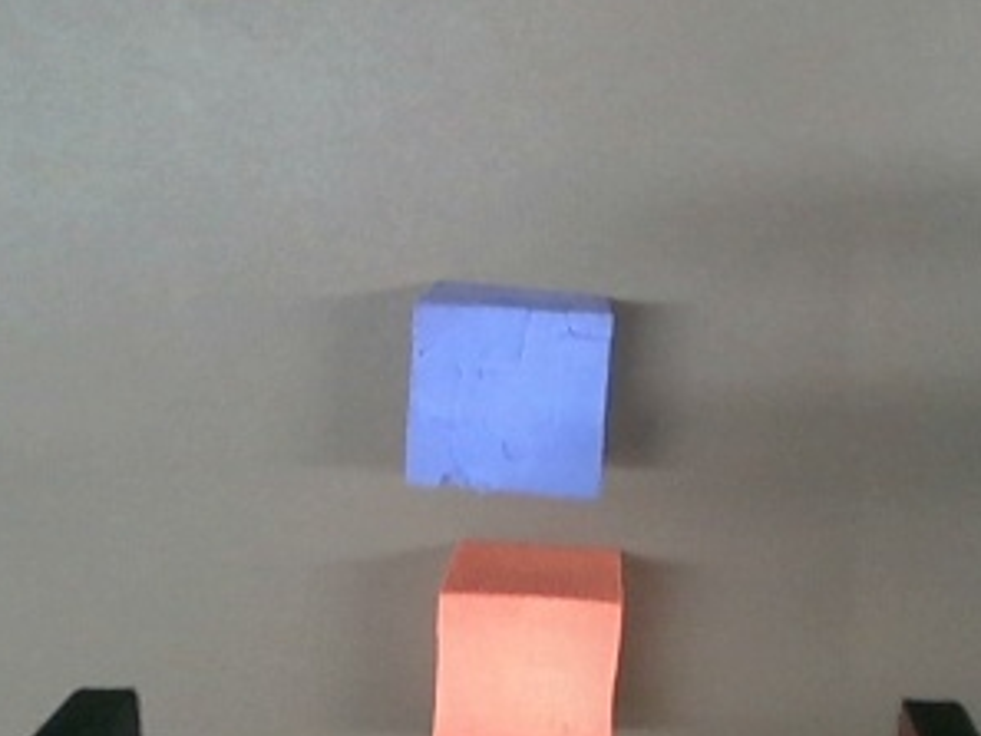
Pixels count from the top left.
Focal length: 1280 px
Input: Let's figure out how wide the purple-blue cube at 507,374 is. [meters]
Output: The purple-blue cube at 507,374 is approximately 0.062 m in width.
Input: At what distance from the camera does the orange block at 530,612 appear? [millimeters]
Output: Looking through the camera, the orange block at 530,612 is about 412 mm away.
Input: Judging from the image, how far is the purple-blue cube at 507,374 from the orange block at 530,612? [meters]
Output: The vector from the purple-blue cube at 507,374 to the orange block at 530,612 has a length of 0.078 m.
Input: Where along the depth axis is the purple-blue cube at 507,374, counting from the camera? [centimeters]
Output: Looking through the camera, the purple-blue cube at 507,374 is about 40.0 cm away.
